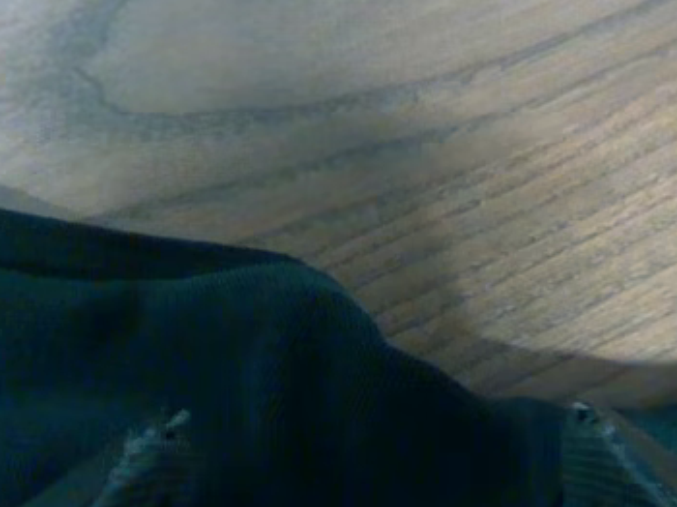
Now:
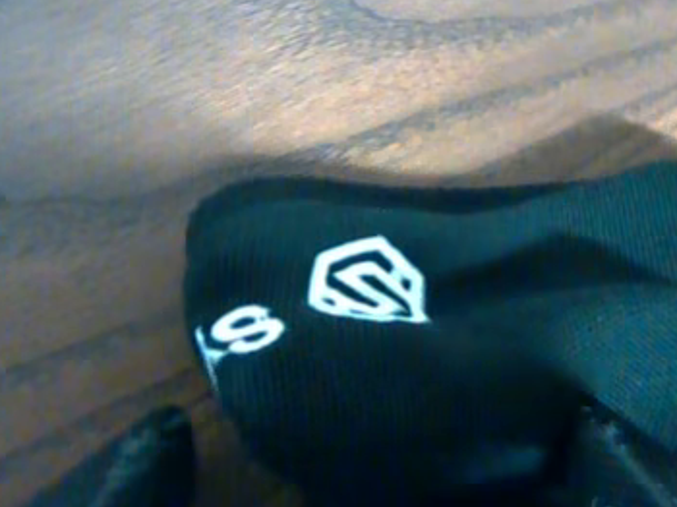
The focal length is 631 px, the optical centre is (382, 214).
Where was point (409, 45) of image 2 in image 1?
[145, 138]
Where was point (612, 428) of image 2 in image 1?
on the gripper
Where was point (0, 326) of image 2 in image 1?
out of view
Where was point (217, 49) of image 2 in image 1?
out of view
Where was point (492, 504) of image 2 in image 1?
out of view
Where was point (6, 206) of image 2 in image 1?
out of view
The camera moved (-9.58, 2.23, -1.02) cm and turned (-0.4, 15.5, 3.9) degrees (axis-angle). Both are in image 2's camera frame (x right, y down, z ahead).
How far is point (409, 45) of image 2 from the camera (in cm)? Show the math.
In image 1: (145, 138)
Lens distortion: small
Without the rotation = (145, 138) rotated by (0.4, -15.5, -3.9) degrees = (-84, 146)
Disparity in x = -84 − 409 = -493 px
Pixels from centre = -84 − 382 = -466 px
Depth = (focal length × move right − pixels from centre × move ahead) ÷ disparity = (631 × (-9.58) − (-466) × (-1.02)) ÷ (-493) = (-6044.98 − 475.32) ÷ (-493) = -6520.3 ÷ (-493) = 13.2 cm
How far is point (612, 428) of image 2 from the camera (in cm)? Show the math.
In image 1: it moves with the camera, so can't triangulate
Depth by eye ≈ 8.1 cm
